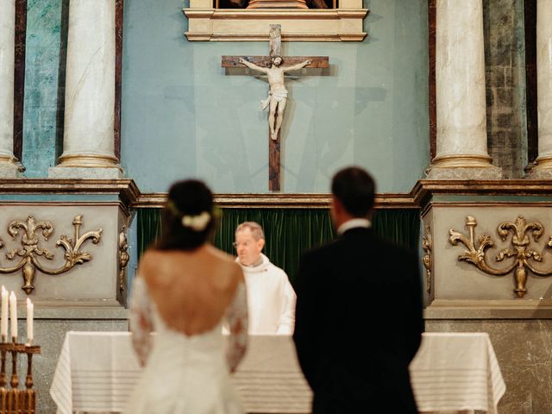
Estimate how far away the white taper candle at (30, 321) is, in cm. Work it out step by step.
Edges: (30, 298), (30, 345)
Actual size ≈ 32.3 cm
Apparent size = 345 - 298 = 47 px
Focal length ≈ 1060 px
Depth = focal length · actual size / apparent size = 1060 · 32.3 / 47 = 728.5 cm
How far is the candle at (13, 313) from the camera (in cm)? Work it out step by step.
Edges: (12, 290), (14, 341)
Actual size ≈ 34.7 cm
Apparent size = √((14 - 12)² + (341 - 290)²) = 51 px
Depth = focal length · actual size / apparent size = 1060 · 34.7 / 51 = 721.2 cm
